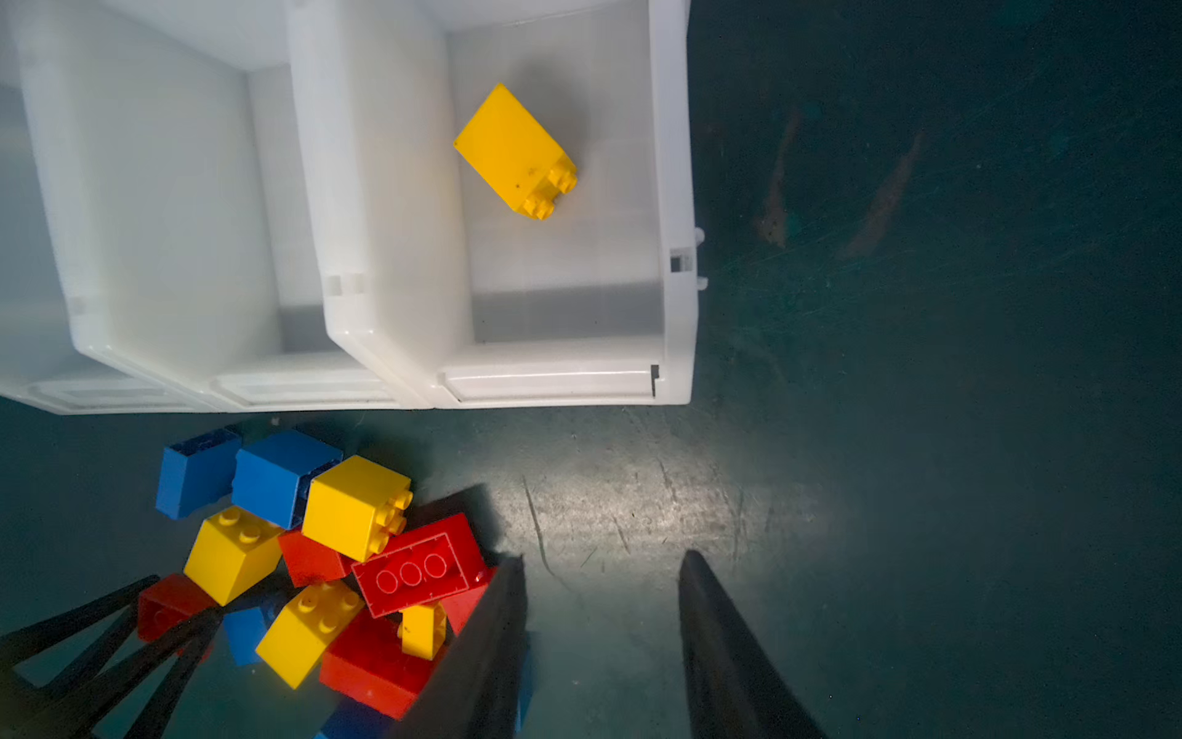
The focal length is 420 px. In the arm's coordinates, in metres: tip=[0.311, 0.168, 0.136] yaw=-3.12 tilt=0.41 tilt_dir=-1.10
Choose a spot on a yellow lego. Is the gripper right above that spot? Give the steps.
Yellow lego: at (515, 149)
Going straight down, the gripper lands at: (631, 424)
Gap right in the image ≈ -0.047 m
Gap up in the image ≈ 0.120 m
Image right, in the arm's axes = (cos(yaw), sin(yaw)) = (cos(-3.12), sin(-3.12)) = (-1.000, -0.022)
Image up, in the arm's axes = (-sin(yaw), cos(yaw)) = (0.022, -1.000)
Move = gap right * image right + gap up * image up = -0.047 * (-1.000, -0.022) + 0.120 * (0.022, -1.000) = (0.050, -0.119) m
Goal = tip + move = (0.311, 0.168) + (0.050, -0.119) = (0.361, 0.049) m
Distance to move = sqrt(0.050^2 + (-0.119)^2) = 0.129 m
Lined up (within 0.02 m)? 0.129 >= 0.02, so no
